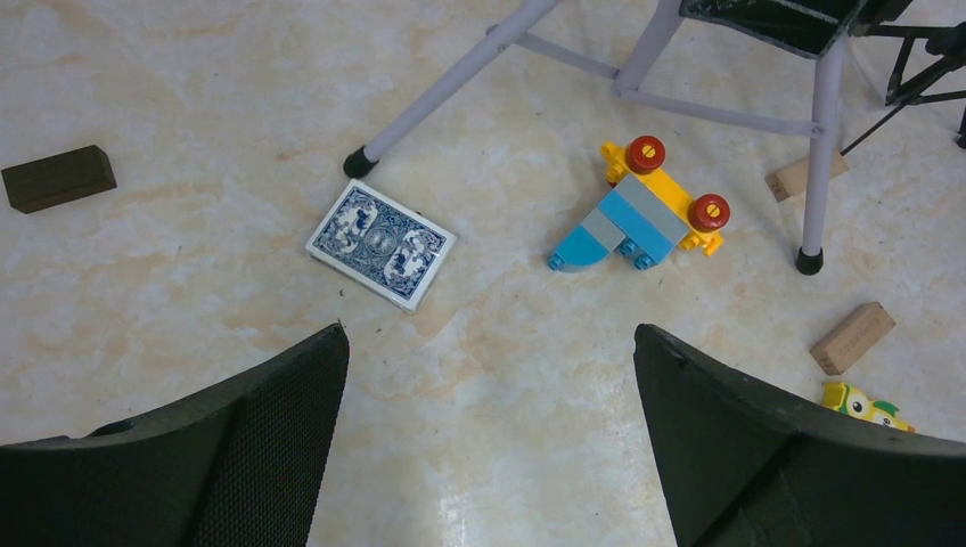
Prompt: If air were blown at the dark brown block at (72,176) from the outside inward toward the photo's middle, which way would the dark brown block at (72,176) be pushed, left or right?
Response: right

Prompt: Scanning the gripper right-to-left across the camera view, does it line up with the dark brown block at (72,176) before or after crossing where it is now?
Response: after

